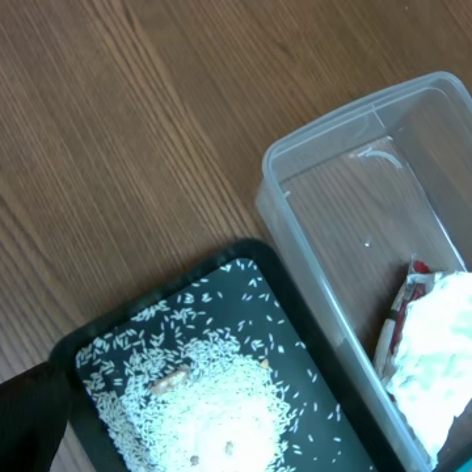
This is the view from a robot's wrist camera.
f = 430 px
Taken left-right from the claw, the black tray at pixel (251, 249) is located 2.2 centimetres to the left.
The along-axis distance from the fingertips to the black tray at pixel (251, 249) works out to 25.8 centimetres.
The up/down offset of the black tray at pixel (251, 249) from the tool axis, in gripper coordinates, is 10.1 centimetres down.
